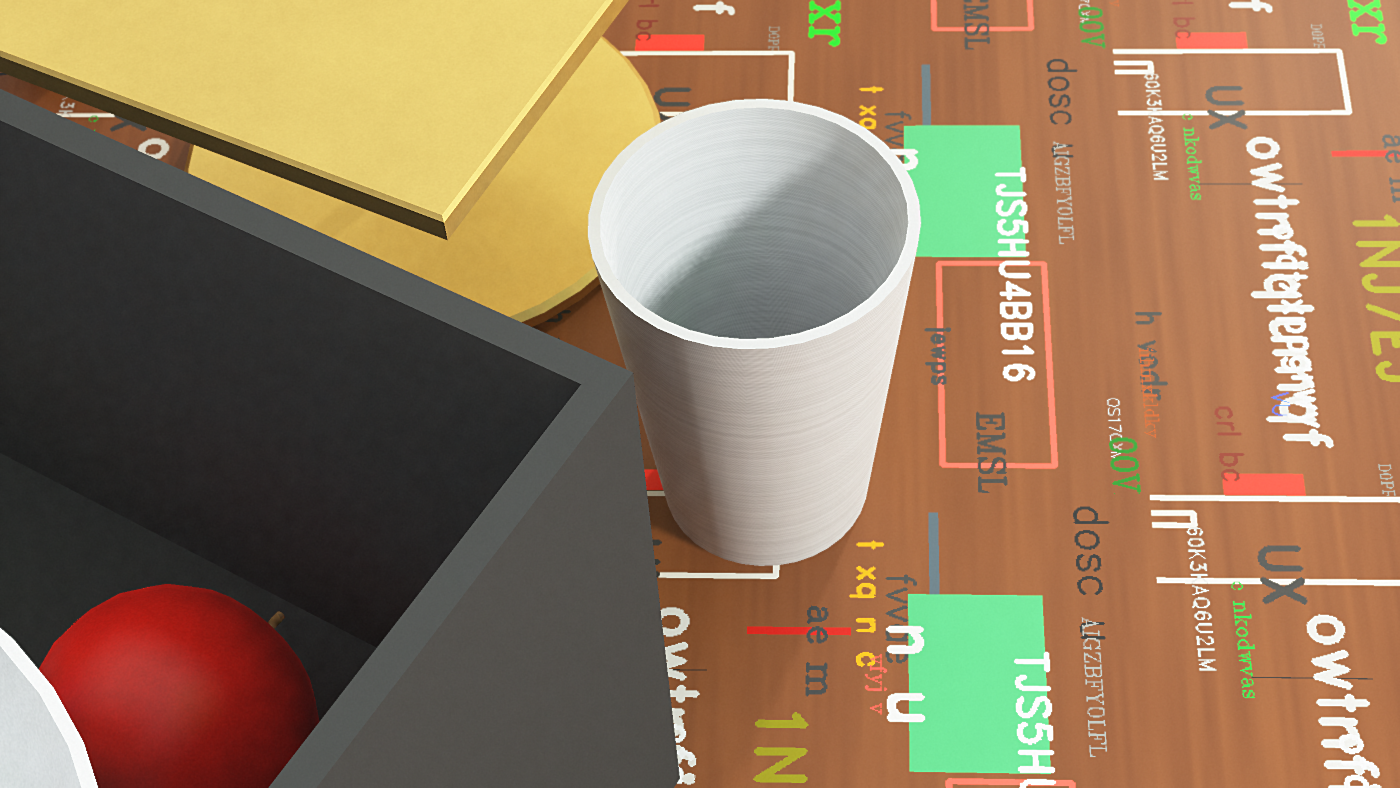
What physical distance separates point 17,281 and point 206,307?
7.3cm

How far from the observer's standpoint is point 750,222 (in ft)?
2.110

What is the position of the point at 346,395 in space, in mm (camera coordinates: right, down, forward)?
(-80, 0, 549)

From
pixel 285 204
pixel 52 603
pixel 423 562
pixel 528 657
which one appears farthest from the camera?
pixel 285 204

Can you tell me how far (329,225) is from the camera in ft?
2.414

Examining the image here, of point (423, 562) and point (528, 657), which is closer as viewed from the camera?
point (528, 657)

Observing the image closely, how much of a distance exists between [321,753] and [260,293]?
0.434 feet

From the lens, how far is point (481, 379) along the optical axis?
0.509 m

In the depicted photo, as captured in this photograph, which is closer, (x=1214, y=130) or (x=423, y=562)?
(x=423, y=562)

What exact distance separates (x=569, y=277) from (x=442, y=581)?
0.267 m

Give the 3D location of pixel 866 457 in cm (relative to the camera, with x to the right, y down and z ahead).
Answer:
(4.4, 1.7, 64.2)

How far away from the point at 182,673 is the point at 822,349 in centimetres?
16.8

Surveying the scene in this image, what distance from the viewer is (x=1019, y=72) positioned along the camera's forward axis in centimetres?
77.2

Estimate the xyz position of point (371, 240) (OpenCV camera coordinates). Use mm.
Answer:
(-99, -46, 731)

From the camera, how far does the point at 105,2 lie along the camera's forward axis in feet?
1.911

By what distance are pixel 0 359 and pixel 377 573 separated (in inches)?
4.78

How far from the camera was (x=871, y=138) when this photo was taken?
607 millimetres

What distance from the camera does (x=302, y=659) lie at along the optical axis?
0.648 meters

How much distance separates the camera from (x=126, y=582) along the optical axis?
666mm

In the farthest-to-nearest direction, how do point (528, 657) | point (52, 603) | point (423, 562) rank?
point (52, 603)
point (423, 562)
point (528, 657)

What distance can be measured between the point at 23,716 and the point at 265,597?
18.5 cm

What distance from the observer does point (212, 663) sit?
1.871 feet
